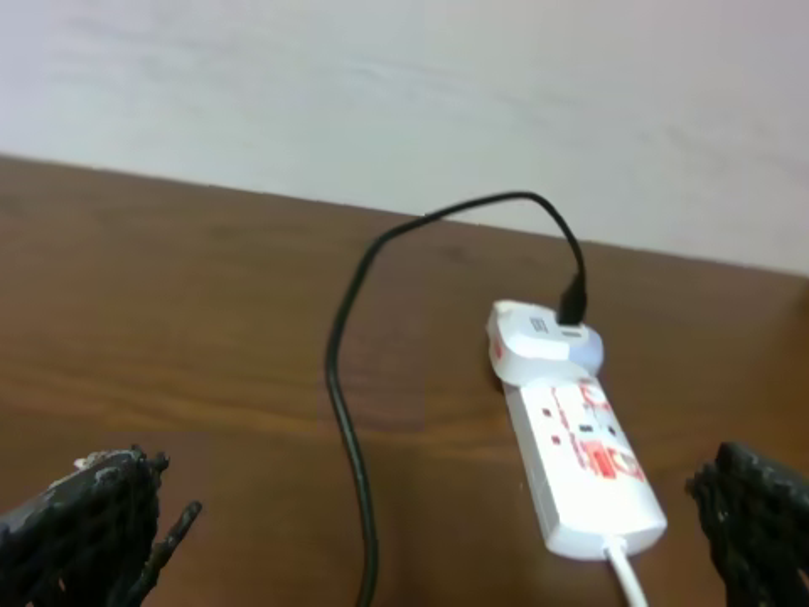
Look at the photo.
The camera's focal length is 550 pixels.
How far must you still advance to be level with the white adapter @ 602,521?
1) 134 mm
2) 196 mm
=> 1)
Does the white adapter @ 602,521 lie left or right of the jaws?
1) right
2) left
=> 1)
